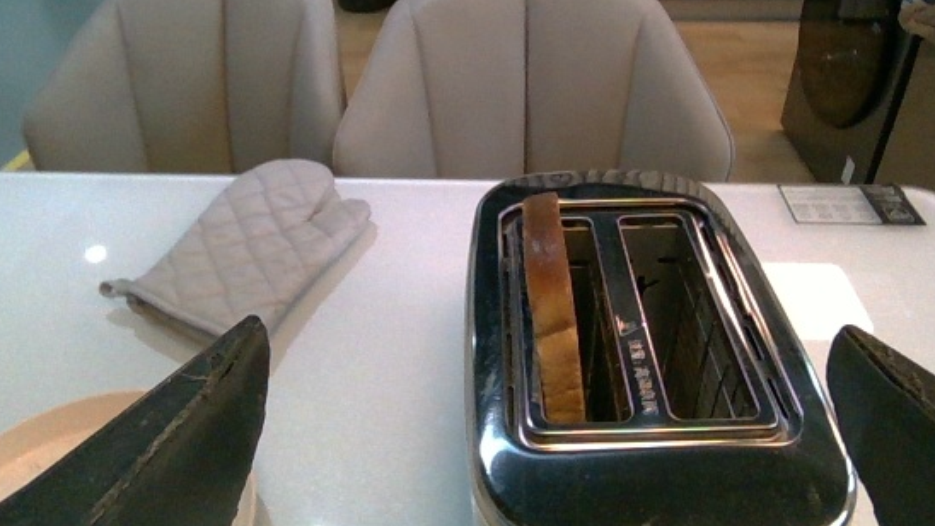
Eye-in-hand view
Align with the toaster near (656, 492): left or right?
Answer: The answer is right.
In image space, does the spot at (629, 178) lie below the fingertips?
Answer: No.
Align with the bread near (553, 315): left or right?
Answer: The answer is right.
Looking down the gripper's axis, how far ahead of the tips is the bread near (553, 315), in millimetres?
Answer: About 164 mm, forward only.
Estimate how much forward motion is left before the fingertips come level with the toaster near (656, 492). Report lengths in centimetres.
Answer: About 8.3 cm.
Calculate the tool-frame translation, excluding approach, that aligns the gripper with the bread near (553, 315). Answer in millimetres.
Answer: Shift 20 mm right and 133 mm down.
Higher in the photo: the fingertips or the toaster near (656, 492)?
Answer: In the photo, the fingertips appear higher than the toaster near (656, 492).
